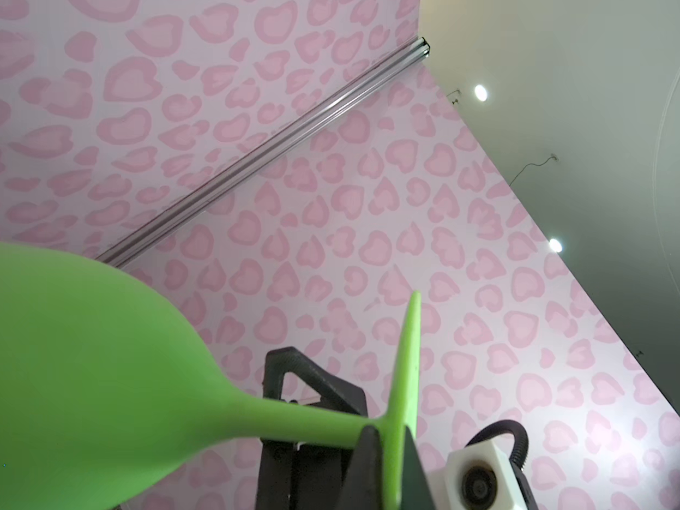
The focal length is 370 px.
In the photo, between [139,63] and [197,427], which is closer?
[197,427]

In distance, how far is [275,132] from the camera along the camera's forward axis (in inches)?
31.01

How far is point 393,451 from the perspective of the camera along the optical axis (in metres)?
0.08

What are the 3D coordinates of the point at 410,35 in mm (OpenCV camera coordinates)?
(154, -444, 759)

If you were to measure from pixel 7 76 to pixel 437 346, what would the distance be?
2.410ft

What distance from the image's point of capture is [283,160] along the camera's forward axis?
0.82 metres

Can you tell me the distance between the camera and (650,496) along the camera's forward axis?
2.140 feet

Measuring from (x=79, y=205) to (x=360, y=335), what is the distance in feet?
1.76

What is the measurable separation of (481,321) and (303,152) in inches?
20.18

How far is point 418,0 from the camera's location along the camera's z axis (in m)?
0.68

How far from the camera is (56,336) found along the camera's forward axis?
0.10 m

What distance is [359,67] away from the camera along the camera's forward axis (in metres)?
0.76

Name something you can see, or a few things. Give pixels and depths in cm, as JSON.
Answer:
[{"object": "bowl", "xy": [14, 390], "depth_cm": 9.5}]

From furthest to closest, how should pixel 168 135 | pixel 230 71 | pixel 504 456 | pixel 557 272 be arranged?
pixel 557 272 > pixel 168 135 > pixel 230 71 > pixel 504 456

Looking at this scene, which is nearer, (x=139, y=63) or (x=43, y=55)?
(x=43, y=55)

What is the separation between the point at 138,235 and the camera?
2.649ft

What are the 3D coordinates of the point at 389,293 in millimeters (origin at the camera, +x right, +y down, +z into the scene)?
(106, 74, 770)

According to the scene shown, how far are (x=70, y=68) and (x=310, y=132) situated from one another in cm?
43.1
